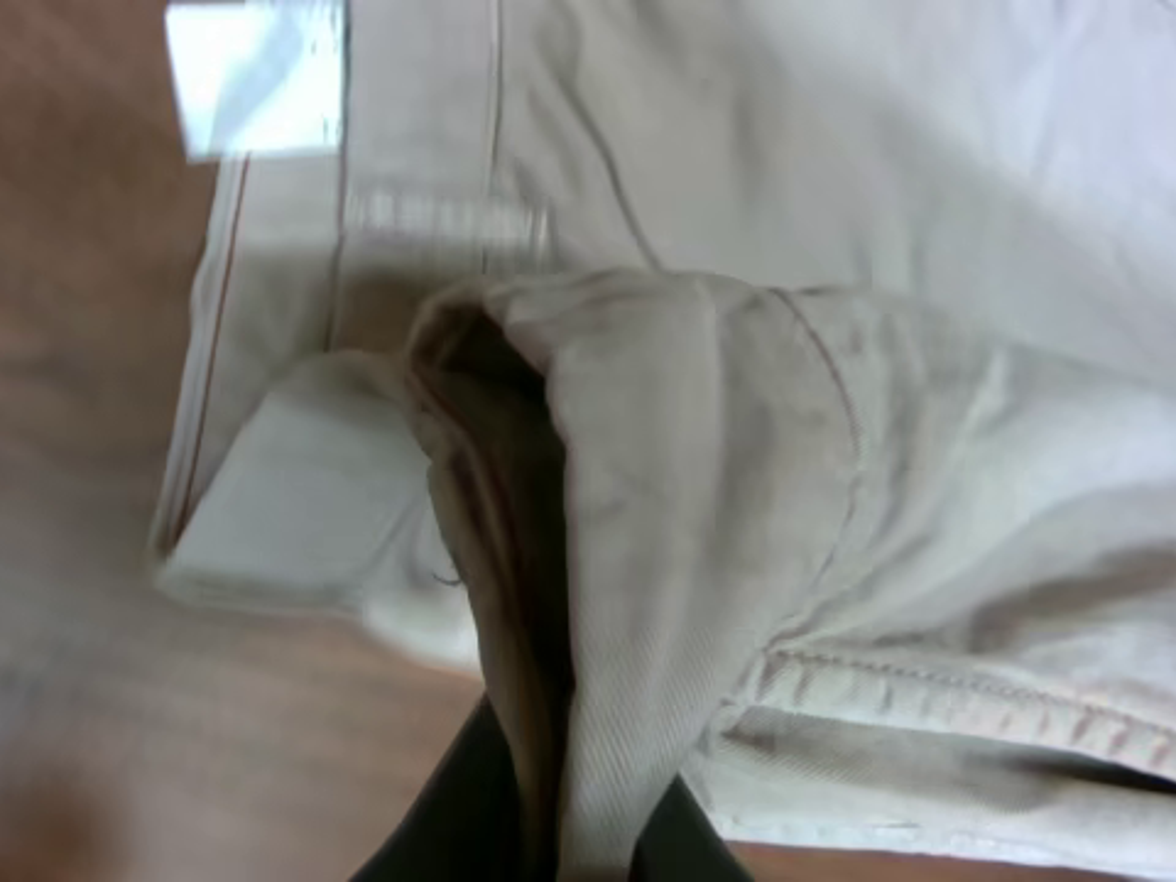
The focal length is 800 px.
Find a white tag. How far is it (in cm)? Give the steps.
Pixel: (256, 50)
Endpoints: (174, 83), (341, 76)
Size in pixels = sqrt((341 - 174)^2 + (83 - 76)^2) = 167 px
True size ≈ 4.1 cm
Distance from the camera = focal length * true size / size in pixels = 800 * 4.1 / 167 = 19.6 cm
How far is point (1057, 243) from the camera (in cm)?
30.7
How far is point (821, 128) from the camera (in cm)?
26.6
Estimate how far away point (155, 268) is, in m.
0.202
